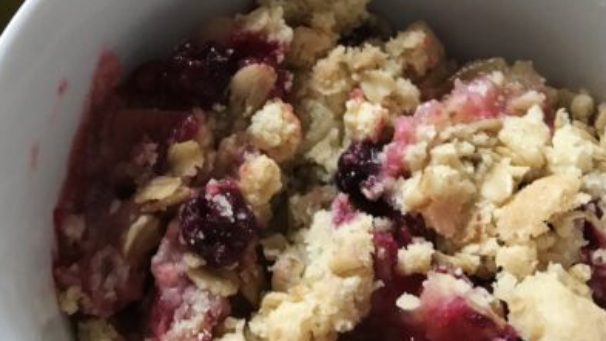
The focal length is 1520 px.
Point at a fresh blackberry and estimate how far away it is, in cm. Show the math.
Location: (218, 224)
Opposite edges: (213, 181), (221, 266)
Size in pixels = √((221 - 213)² + (266 - 181)²) = 85 px
True size ≈ 2.2 cm
Depth = focal length × true size / size in pixels = 1520 × 2.2 / 85 = 39.3 cm
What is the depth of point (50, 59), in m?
0.40
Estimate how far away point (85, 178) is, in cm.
42.1
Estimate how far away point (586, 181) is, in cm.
40.0
